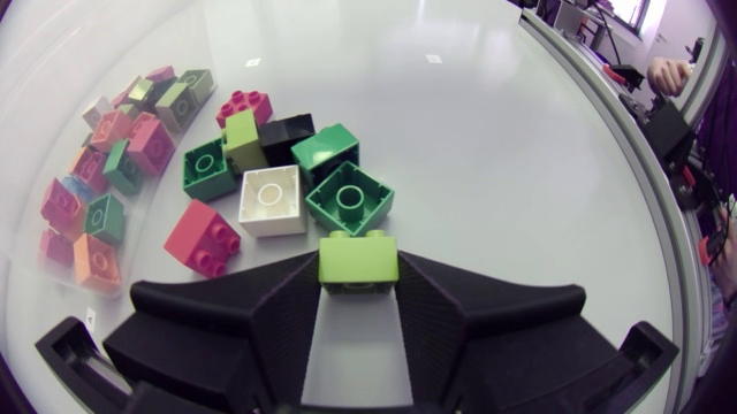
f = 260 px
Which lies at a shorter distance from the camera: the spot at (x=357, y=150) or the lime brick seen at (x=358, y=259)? the lime brick seen at (x=358, y=259)
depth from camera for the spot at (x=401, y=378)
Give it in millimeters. 97 millimeters
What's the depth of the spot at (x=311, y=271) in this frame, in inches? 3.5 inches
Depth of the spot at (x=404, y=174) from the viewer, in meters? 0.161 meters
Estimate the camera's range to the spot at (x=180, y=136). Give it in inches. 7.1 inches
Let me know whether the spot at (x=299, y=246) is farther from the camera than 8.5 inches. no
